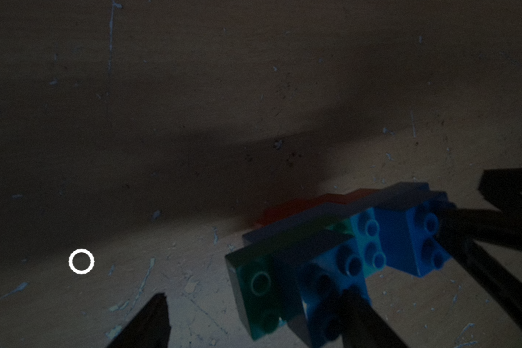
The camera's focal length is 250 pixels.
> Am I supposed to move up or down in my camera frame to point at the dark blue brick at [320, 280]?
Looks like up.
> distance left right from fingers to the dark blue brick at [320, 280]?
25 mm right, roughly.
